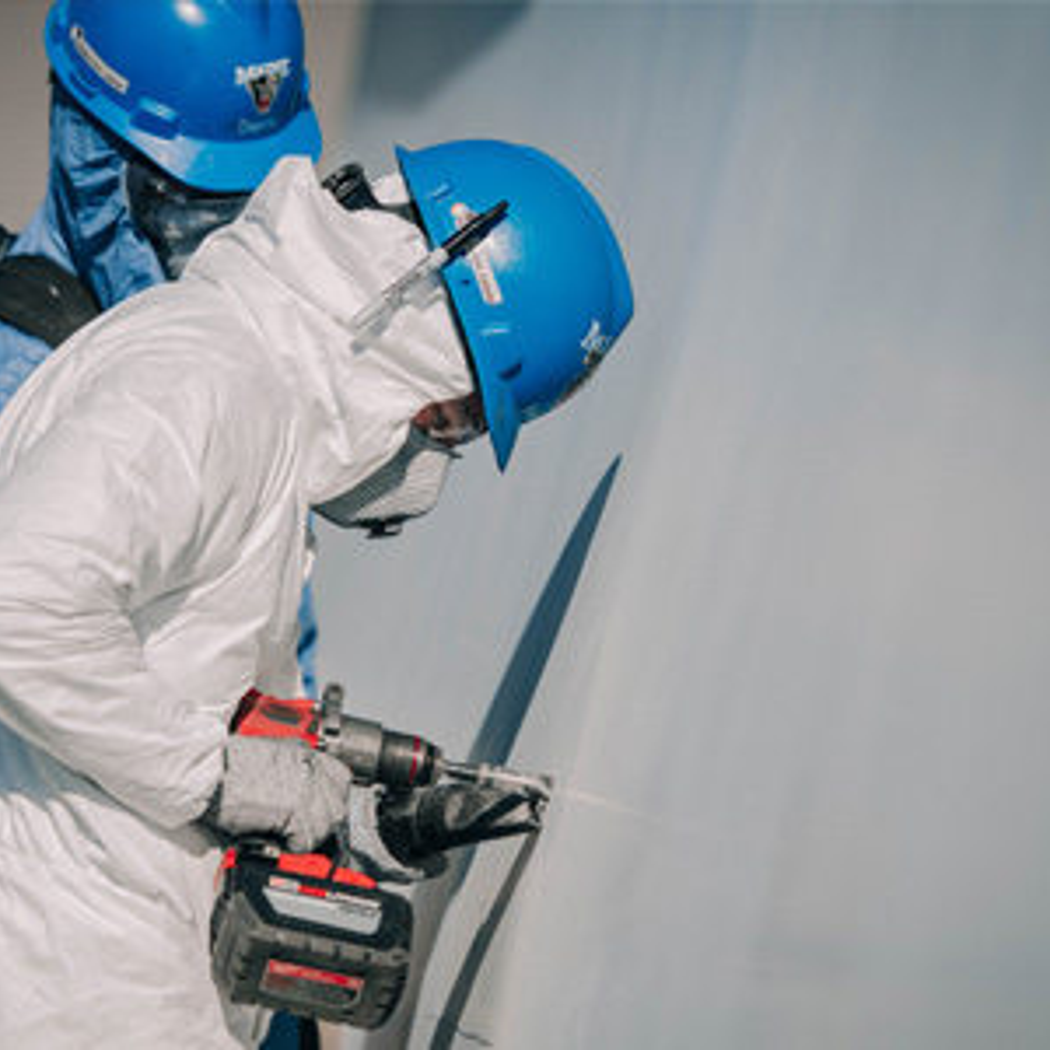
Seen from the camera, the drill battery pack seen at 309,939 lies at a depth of 7.6 feet.
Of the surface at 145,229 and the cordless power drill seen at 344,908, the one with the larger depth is the surface at 145,229.
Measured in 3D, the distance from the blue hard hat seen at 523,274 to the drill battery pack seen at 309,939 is 2.1 feet.
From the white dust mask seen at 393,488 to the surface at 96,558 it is 1.6 feet.
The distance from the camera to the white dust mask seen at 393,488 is 8.4 feet.
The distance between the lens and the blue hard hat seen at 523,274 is 8.0 feet.
